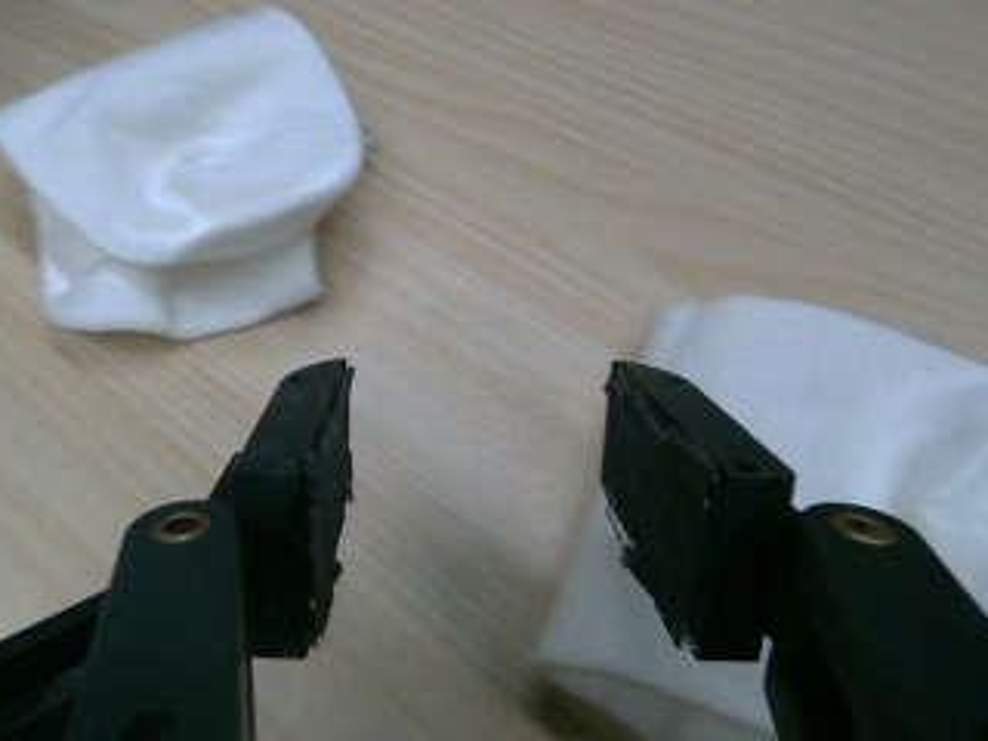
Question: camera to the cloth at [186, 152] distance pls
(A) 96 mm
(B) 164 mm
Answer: B

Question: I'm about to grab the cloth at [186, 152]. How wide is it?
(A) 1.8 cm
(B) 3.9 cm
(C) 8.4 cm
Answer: C

